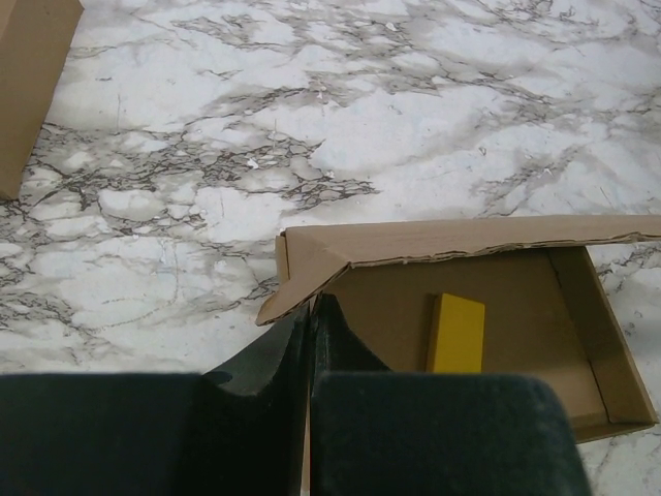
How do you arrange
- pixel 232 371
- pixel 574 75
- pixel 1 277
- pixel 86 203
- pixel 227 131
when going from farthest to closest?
pixel 574 75, pixel 227 131, pixel 86 203, pixel 1 277, pixel 232 371

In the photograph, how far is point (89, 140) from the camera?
0.27m

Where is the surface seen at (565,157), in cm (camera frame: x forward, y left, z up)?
(34.3, -19.8, 8.2)

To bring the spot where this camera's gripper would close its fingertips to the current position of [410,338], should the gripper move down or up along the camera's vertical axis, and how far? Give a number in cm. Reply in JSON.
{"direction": "down", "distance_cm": 3.4}

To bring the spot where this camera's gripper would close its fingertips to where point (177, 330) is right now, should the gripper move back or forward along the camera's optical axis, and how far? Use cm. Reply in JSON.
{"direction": "forward", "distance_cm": 8.1}

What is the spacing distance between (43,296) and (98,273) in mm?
30

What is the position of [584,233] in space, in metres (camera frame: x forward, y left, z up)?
(0.176, -0.109, 0.009)

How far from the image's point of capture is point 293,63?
0.33 meters

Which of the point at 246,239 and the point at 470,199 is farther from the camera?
the point at 470,199

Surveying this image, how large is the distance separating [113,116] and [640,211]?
0.42 metres

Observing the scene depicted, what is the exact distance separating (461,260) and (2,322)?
0.28 metres

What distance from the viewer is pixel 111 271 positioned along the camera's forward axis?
9.32 inches

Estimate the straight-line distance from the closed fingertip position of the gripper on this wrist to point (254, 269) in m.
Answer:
0.11

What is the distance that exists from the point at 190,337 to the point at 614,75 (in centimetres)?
46.3

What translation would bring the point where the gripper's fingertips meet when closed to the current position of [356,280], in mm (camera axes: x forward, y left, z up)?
(109, -22, 1)

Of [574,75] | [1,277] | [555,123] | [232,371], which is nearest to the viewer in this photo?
[232,371]

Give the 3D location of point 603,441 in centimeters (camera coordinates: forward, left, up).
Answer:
(24.7, -16.6, -11.6)

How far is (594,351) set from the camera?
25.8 centimetres

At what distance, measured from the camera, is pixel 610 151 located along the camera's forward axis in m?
0.36

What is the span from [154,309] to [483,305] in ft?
0.65

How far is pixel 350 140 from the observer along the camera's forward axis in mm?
309

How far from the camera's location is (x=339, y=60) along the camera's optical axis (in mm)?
343

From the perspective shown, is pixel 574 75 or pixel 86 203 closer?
pixel 86 203

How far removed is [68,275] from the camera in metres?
0.23

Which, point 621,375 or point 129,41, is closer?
point 621,375

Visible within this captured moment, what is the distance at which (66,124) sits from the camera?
0.27 meters
